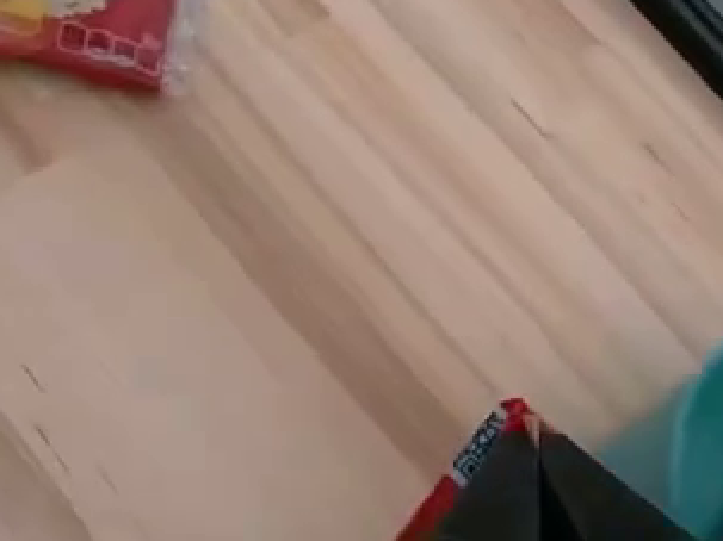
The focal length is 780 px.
**Question:** How far away does the spot at [425, 322] sit from the point where this was shot in cm? Round it. Leave out the unit.
**Answer:** 35

**Question:** does the spot at [509, 229] sit further than 62 centimeters away from the lens
Write 1 for yes and 0 for no.
**Answer:** 0

**Question:** Estimate how far the spot at [425, 322] lies from the spot at [237, 41] in the physical scene. In cm, please. Round it. Leave out the unit.
**Answer:** 16

